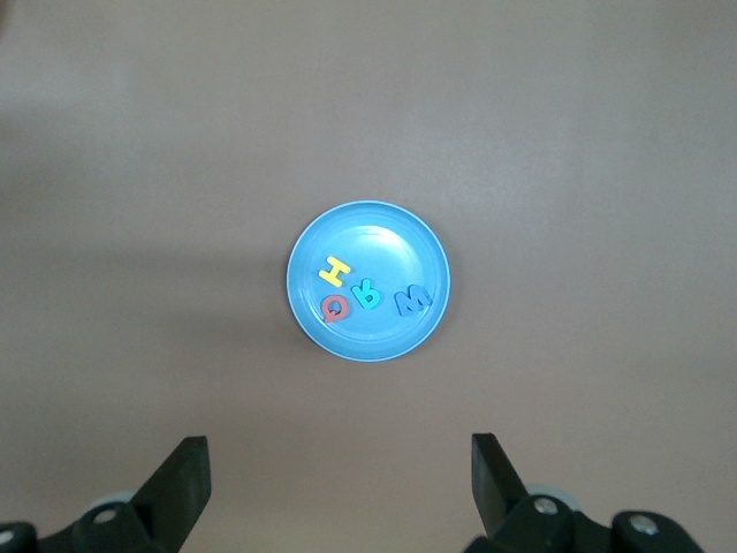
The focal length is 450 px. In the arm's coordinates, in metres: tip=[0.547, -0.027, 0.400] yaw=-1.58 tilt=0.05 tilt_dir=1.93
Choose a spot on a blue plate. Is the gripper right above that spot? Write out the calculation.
Blue plate: at (366, 271)
Going straight down, the gripper lands at: (373, 283)
Gap right in the image ≈ -0.009 m
Gap up in the image ≈ 0.015 m
Image right, in the arm's axes = (cos(yaw), sin(yaw)) = (cos(-1.58), sin(-1.58)) = (-0.009, -1.000)
Image up, in the arm's axes = (-sin(yaw), cos(yaw)) = (1.000, -0.009)
Move = gap right * image right + gap up * image up = -0.009 * (-0.009, -1.000) + 0.015 * (1.000, -0.009) = (0.015, 0.009) m
Target = tip + move = (0.547, -0.027) + (0.015, 0.009) = (0.562, -0.018) m
Length of the move = sqrt(0.015^2 + 0.009^2) = 0.017 m
Lined up (within 0.02 m)? 0.017 < 0.02, so yes
